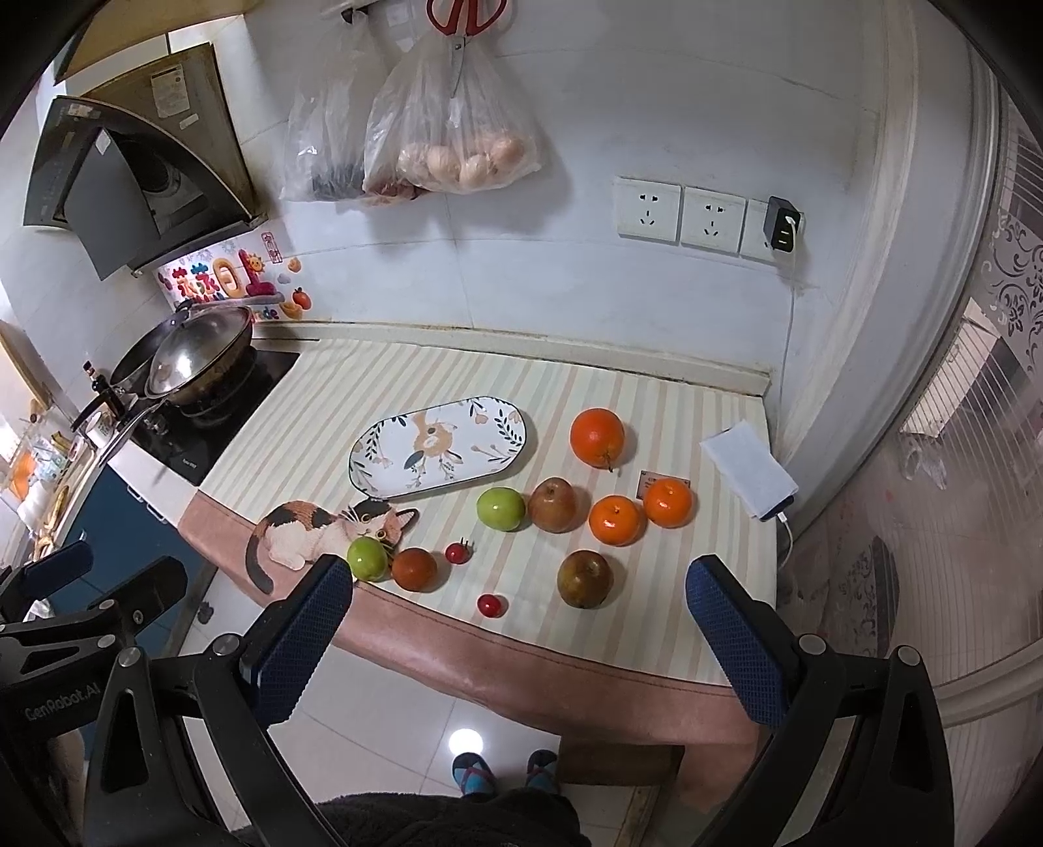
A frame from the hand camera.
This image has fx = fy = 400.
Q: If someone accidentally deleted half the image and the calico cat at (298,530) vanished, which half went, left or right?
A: Left
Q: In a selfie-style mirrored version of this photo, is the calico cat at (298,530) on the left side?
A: No
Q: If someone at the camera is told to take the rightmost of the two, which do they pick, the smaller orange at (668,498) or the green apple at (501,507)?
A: The smaller orange
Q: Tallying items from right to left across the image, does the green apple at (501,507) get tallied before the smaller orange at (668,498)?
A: No
